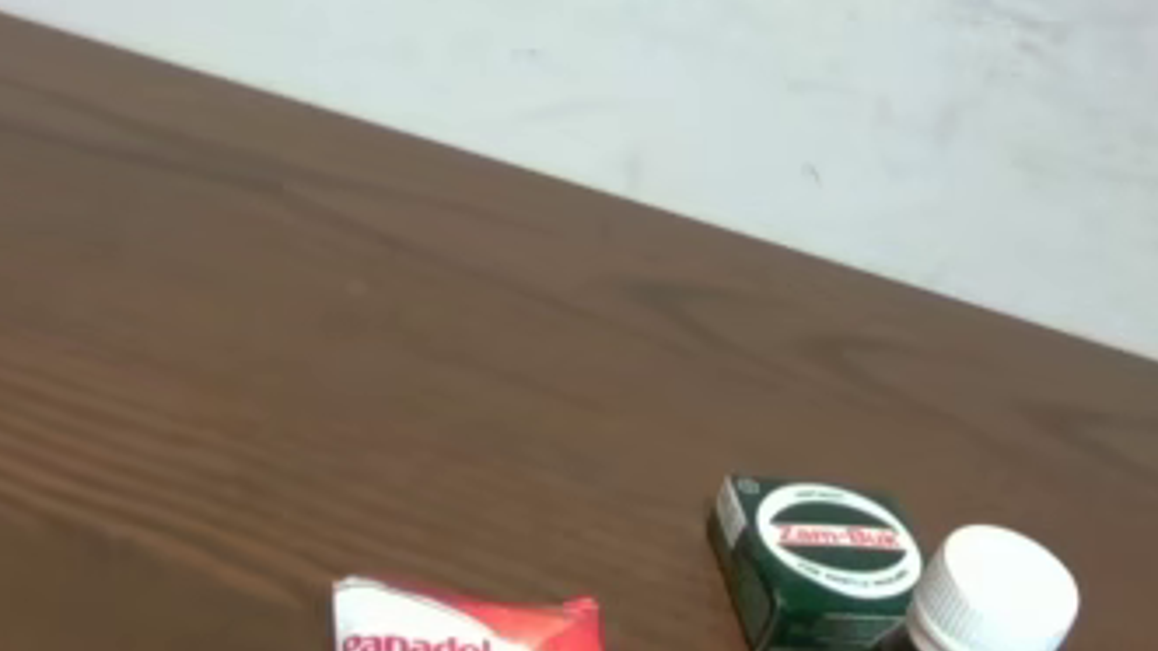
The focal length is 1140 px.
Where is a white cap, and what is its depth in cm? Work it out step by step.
Pixel: (995, 600)
Edge pixels: (923, 575), (1061, 643)
Span in the image = √((1061 − 923)² + (643 − 575)²) = 154 px
Physical span ≈ 3.0 cm
Depth = focal length × physical span / span in the image = 1140 × 3.0 / 154 = 22.2 cm
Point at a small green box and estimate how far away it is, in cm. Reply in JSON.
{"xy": [816, 547], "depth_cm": 36.1}
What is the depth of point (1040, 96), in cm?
55.8
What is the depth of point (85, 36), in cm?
62.2
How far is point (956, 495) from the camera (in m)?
0.46
